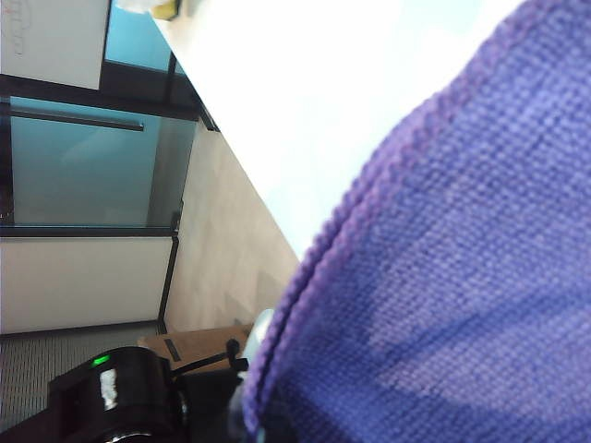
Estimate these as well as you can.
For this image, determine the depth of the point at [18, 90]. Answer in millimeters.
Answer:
2542 millimeters
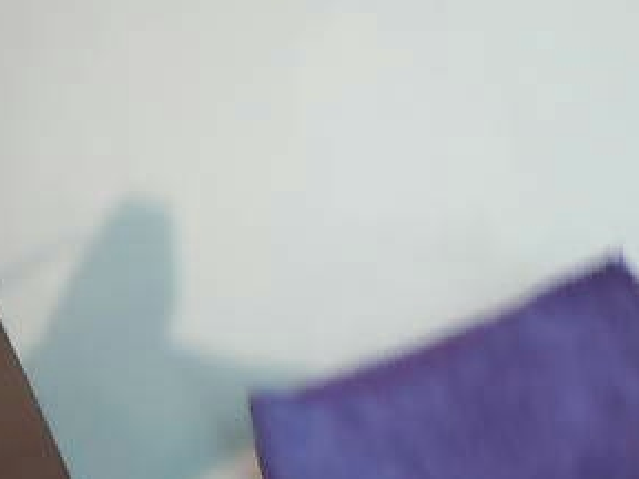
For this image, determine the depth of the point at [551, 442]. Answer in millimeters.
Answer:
336 millimeters
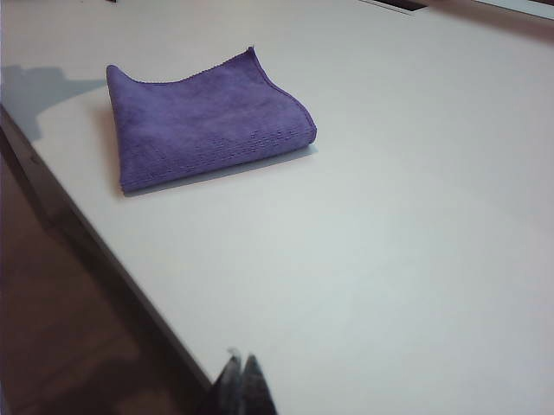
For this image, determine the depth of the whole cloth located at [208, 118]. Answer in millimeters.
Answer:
331 millimeters
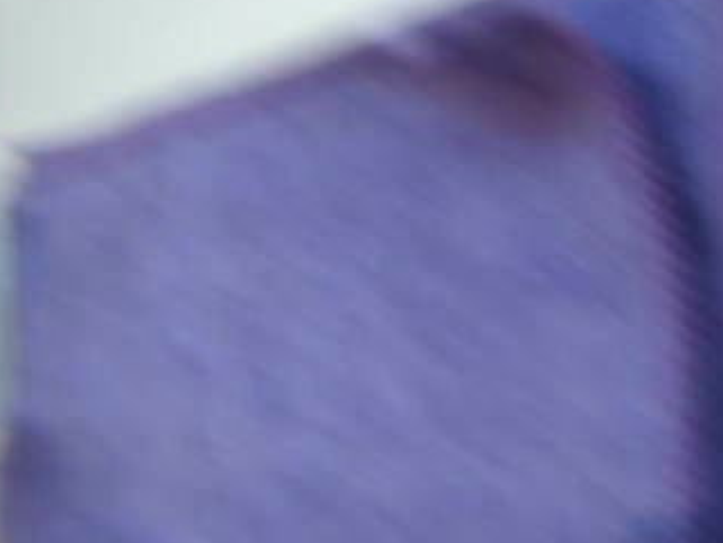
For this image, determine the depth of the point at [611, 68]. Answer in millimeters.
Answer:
139 millimeters
